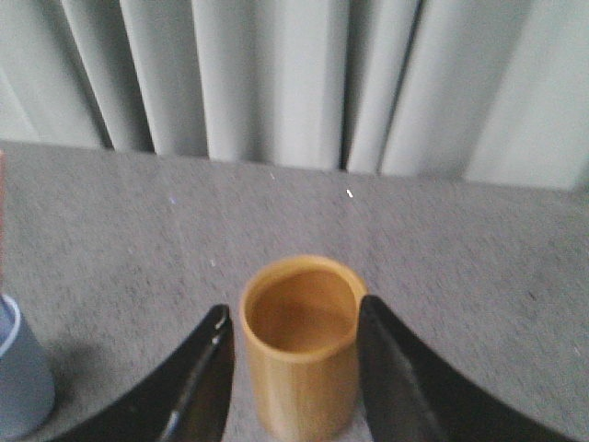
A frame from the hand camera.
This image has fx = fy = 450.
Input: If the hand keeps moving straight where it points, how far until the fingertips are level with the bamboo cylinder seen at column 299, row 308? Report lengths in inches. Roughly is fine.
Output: Around 7 in to go.
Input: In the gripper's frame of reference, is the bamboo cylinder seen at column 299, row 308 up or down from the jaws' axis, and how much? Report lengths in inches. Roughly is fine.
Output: It's 4 in down.
